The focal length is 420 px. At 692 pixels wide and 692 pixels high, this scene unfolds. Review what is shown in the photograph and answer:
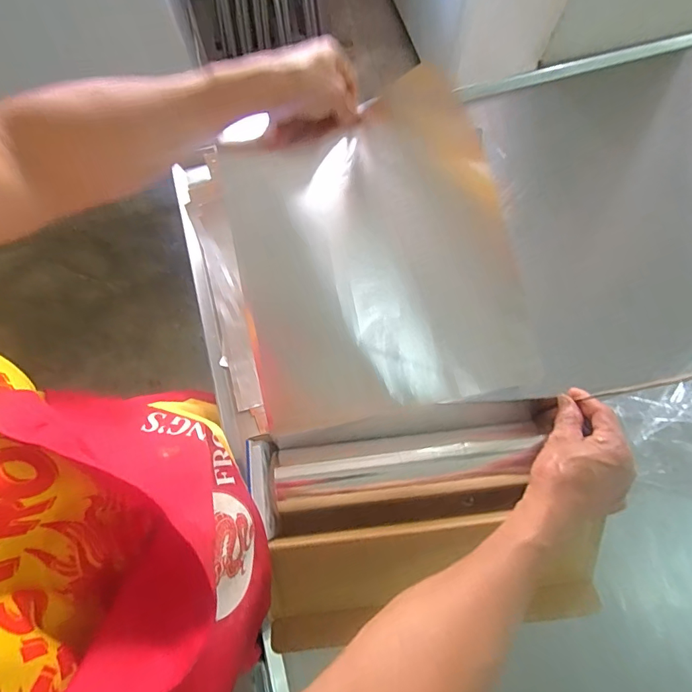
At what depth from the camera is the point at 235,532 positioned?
0.34 meters

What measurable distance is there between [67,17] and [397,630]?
1547 millimetres

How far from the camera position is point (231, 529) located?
336mm

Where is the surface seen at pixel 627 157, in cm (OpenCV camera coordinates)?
(43.2, -29.0, 64.5)

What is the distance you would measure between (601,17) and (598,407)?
2.045 feet

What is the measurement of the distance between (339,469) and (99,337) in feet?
4.15

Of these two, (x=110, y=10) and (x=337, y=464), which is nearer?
(x=337, y=464)

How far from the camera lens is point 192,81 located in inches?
14.60

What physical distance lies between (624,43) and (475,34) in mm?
287

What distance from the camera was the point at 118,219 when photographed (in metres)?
1.41

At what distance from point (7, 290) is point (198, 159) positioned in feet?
3.88

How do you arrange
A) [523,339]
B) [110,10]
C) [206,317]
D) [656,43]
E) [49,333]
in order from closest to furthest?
[523,339] → [206,317] → [656,43] → [110,10] → [49,333]

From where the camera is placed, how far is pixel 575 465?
0.37 meters

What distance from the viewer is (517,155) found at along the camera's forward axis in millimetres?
657

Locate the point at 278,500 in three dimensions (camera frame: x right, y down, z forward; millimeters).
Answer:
(-73, 167, 456)

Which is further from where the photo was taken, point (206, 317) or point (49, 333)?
point (49, 333)

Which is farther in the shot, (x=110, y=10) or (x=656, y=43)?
(x=110, y=10)

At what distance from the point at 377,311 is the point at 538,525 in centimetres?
24.6

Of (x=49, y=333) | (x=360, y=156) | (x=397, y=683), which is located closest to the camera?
(x=397, y=683)

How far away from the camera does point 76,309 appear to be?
1.43m

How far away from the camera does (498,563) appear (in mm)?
326

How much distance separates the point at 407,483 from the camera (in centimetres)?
45.6

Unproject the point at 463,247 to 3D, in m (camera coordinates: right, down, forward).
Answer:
(0.131, -0.109, 0.467)
